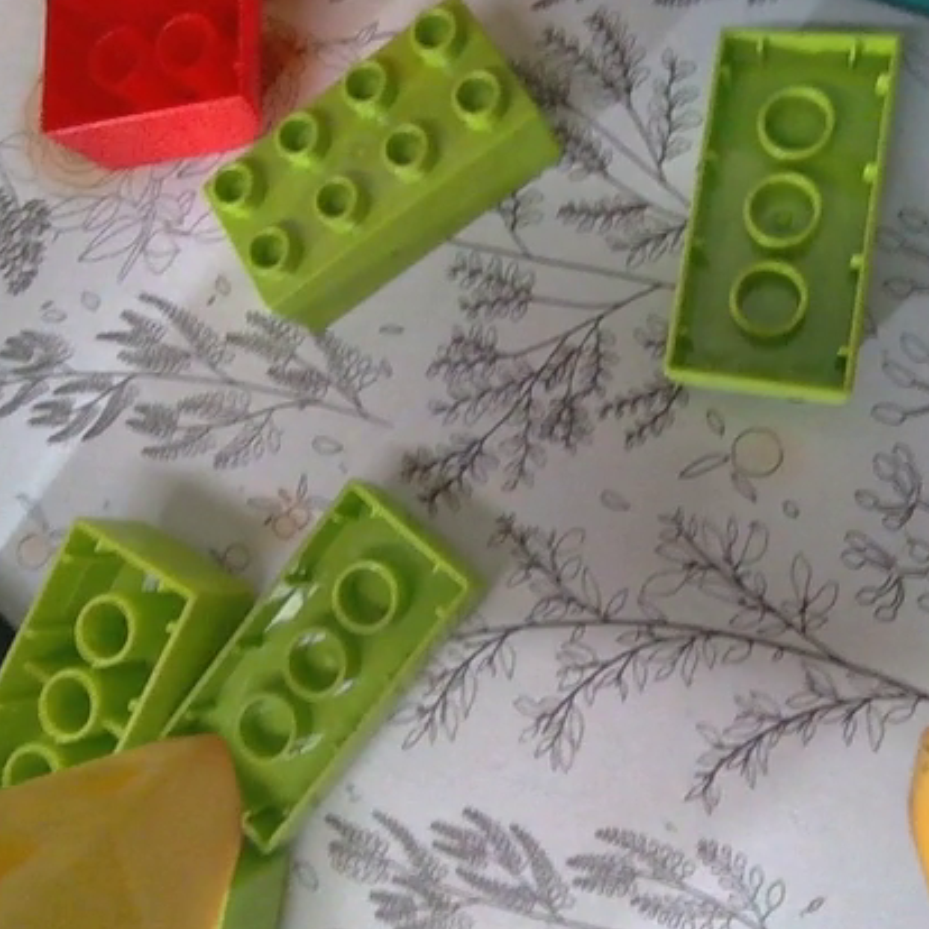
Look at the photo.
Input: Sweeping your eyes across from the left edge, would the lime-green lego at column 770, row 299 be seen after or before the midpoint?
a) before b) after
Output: b
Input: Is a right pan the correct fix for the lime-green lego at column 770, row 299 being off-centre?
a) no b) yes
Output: b
